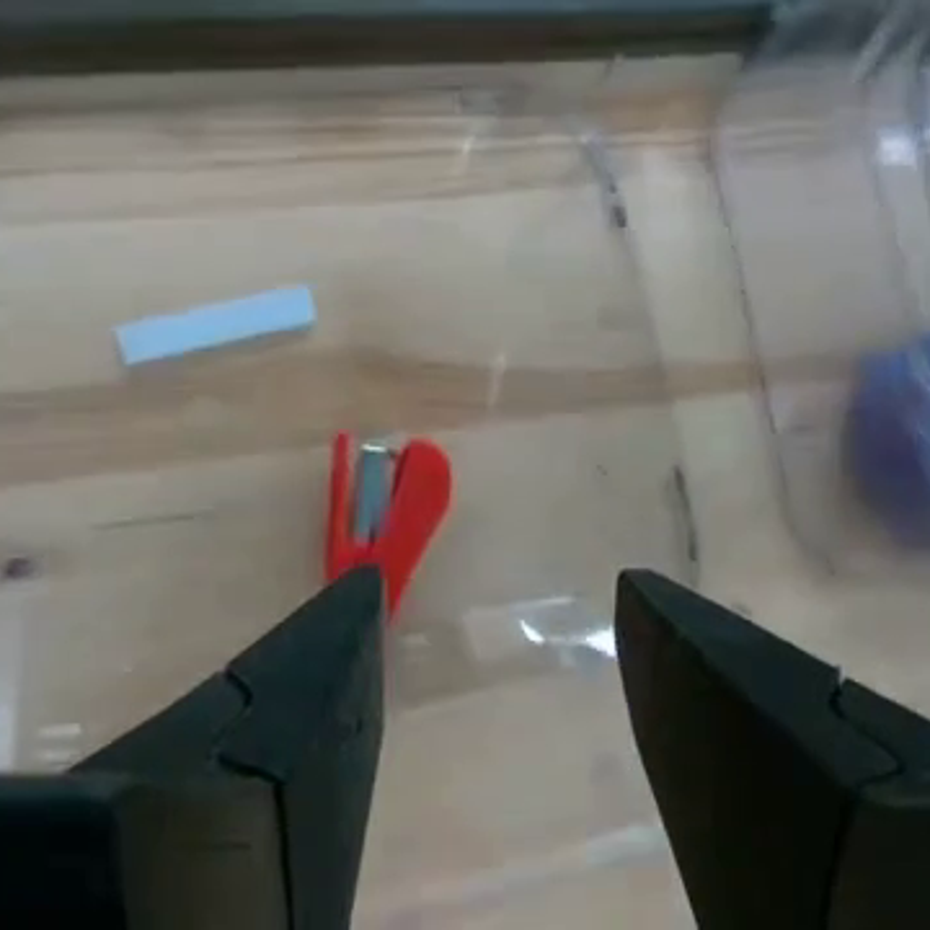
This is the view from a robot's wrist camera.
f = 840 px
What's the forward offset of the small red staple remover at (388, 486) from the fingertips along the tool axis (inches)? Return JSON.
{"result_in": 3.5}

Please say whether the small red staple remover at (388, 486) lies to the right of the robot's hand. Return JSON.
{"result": false}

